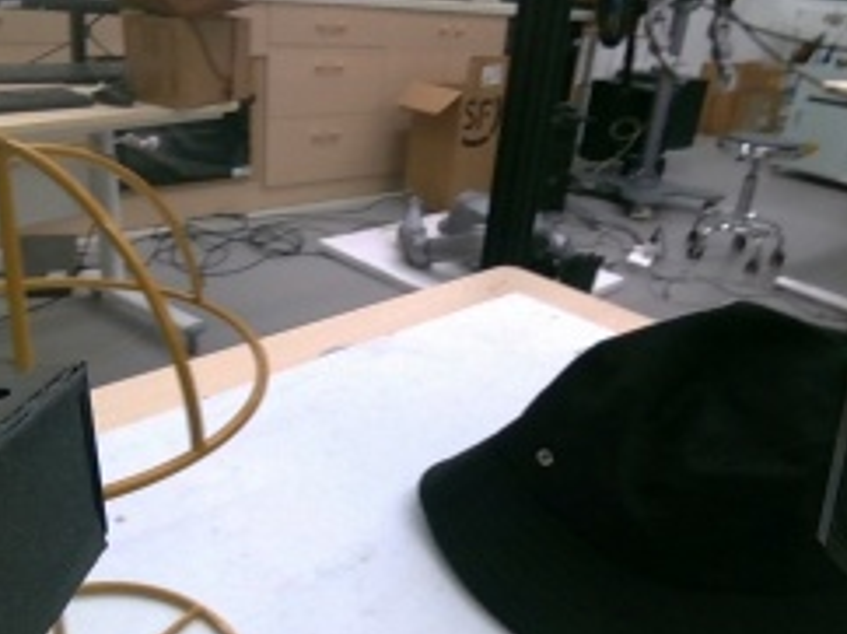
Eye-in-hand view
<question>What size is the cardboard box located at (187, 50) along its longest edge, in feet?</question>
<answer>0.8 feet</answer>
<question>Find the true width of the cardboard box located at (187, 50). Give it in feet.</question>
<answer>0.6 feet</answer>
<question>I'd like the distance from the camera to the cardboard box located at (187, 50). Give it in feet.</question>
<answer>5.2 feet</answer>
